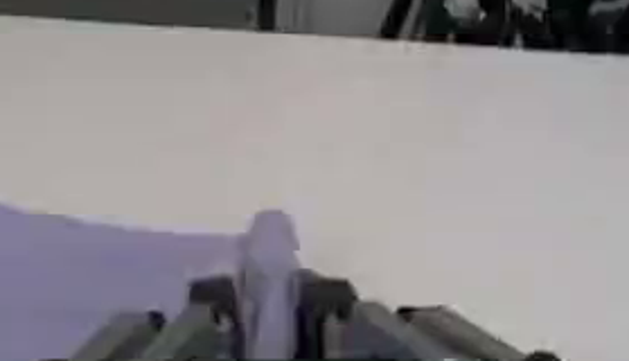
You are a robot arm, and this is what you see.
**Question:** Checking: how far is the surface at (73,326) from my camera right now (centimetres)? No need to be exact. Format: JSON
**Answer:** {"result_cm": 21}

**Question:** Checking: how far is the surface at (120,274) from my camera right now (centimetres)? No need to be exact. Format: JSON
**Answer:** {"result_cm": 23}

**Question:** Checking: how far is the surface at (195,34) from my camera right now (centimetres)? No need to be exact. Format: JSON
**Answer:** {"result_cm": 42}

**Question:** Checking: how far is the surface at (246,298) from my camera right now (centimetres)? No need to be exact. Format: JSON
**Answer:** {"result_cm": 21}

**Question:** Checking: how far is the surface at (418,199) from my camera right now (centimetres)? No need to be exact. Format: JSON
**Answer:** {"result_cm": 29}

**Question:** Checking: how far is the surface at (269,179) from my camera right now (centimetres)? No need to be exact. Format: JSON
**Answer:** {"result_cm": 29}

